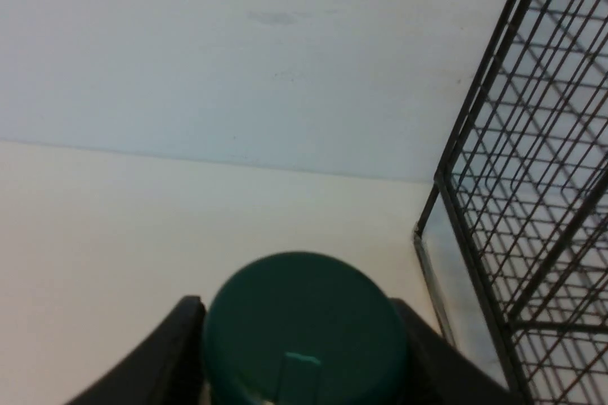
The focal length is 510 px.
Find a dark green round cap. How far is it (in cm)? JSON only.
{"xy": [305, 336], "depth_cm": 8.9}
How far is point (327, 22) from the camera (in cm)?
25.0
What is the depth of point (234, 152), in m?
0.302
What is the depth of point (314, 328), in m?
0.091
